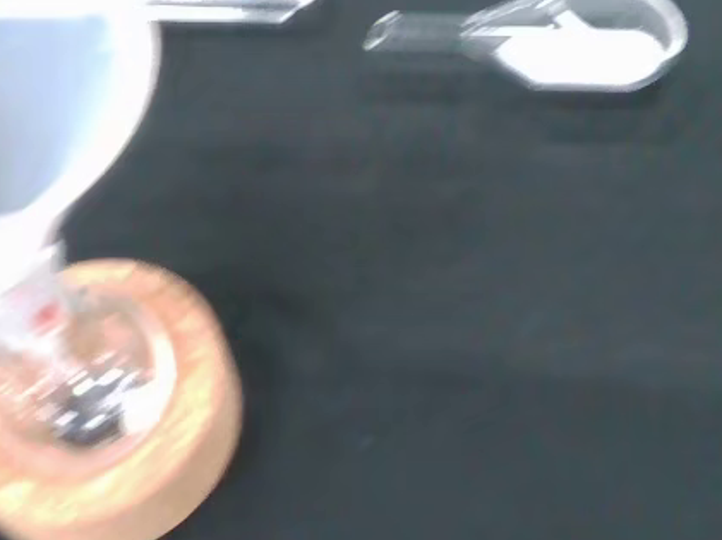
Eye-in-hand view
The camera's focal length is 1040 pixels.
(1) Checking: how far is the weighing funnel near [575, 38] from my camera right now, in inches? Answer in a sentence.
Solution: From where the picture was taken, the weighing funnel near [575, 38] is about 14.4 inches away.
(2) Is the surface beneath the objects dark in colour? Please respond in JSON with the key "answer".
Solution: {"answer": "yes"}
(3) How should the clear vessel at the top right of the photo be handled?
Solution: It should be gripped gently and kept level so that its contents do not spill.
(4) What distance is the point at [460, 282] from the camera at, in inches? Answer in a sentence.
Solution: The range from the camera to the point at [460, 282] is 13.1 inches.
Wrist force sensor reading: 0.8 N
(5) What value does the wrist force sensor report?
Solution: The wrist force sensor reports 0.8 N.
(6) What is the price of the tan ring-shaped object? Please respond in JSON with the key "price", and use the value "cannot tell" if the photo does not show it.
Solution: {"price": "cannot tell"}
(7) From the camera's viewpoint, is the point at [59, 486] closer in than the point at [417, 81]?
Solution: yes
